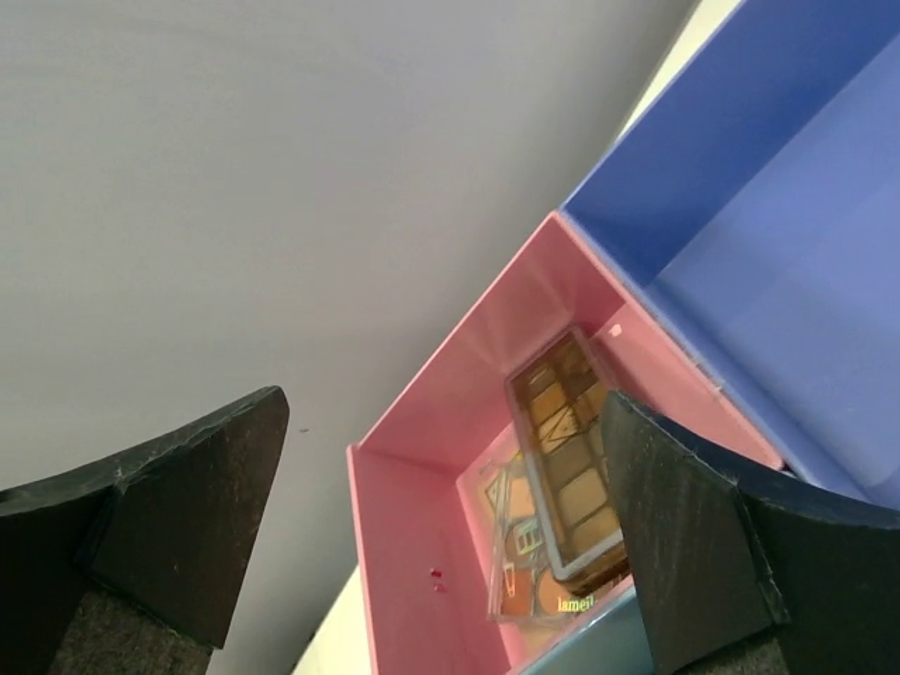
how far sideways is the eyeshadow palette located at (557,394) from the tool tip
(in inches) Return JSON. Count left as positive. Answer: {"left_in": -2.0}
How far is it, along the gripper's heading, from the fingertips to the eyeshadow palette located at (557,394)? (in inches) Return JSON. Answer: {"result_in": 2.5}
